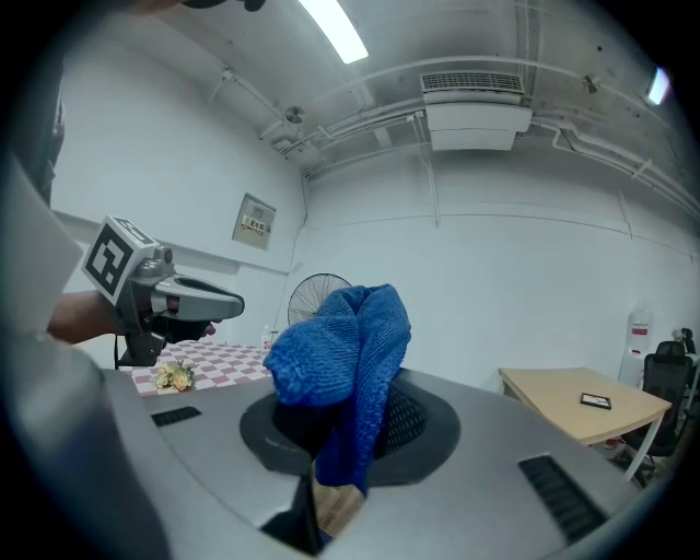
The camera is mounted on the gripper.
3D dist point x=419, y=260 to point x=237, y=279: 191.9 cm
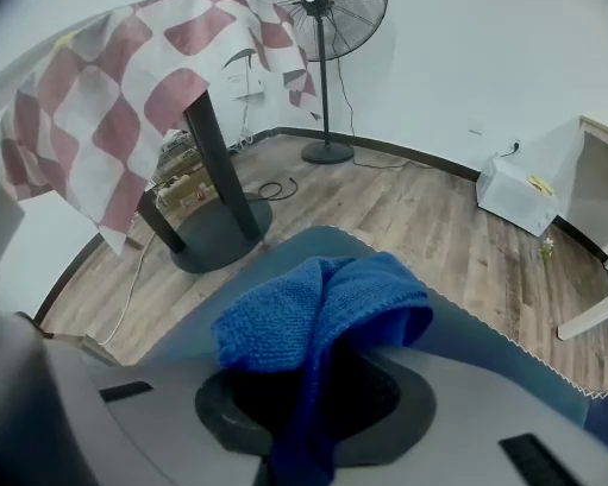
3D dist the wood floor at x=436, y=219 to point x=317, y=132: 136.2 cm
